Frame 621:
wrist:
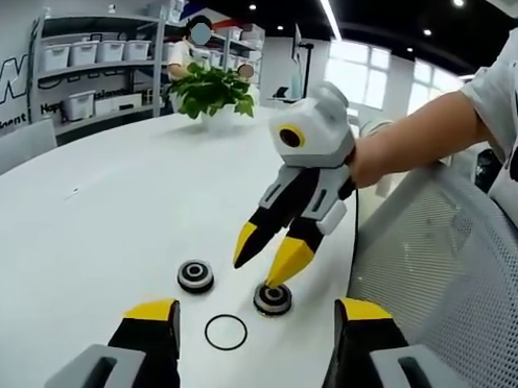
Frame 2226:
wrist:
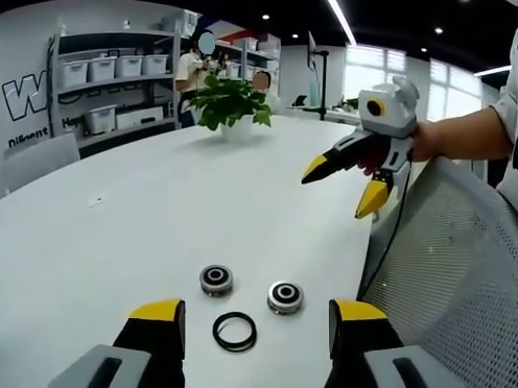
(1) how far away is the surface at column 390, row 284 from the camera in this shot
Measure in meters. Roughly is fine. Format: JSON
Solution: {"value_m": 0.24}
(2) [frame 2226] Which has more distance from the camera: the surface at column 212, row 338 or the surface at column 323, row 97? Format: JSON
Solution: {"value": "surface at column 323, row 97"}
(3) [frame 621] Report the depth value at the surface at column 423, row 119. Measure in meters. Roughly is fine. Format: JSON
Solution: {"value_m": 0.23}
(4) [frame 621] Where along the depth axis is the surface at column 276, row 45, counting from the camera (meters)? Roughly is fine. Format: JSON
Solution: {"value_m": 4.52}
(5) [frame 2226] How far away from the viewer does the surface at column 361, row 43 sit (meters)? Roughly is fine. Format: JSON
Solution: {"value_m": 4.02}
